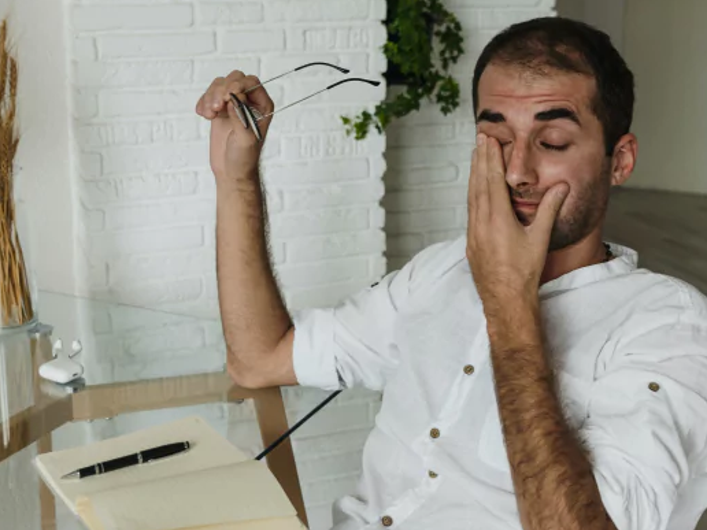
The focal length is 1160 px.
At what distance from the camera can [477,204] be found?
1435mm

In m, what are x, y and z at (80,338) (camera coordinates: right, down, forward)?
(-0.47, 0.13, 1.97)

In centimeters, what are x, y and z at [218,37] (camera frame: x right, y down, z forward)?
(-29, -49, 253)

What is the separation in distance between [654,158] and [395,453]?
5268 mm

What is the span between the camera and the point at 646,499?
1223 millimetres

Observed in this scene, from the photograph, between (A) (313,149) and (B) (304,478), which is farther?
(A) (313,149)

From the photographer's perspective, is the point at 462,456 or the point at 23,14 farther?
the point at 23,14

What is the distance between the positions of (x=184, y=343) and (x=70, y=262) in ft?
2.14

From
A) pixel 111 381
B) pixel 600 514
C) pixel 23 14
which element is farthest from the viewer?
pixel 23 14

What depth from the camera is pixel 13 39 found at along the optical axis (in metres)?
2.26

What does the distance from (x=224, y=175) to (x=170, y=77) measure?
80 centimetres

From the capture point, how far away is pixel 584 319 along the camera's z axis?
1443 millimetres

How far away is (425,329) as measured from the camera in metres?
1.58

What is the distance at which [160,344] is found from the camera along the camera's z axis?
6.37 ft

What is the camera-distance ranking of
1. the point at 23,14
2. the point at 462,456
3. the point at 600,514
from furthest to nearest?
1. the point at 23,14
2. the point at 462,456
3. the point at 600,514

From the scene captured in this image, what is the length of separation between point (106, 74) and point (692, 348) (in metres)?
1.51

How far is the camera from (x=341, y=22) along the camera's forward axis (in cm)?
268

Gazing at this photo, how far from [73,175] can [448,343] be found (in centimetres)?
119

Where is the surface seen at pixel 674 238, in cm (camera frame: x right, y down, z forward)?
(148, -12, 537)

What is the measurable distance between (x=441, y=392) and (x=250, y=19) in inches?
51.7

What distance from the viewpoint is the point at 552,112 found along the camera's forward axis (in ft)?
4.87

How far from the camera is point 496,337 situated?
1.37 meters

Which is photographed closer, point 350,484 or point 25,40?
point 350,484
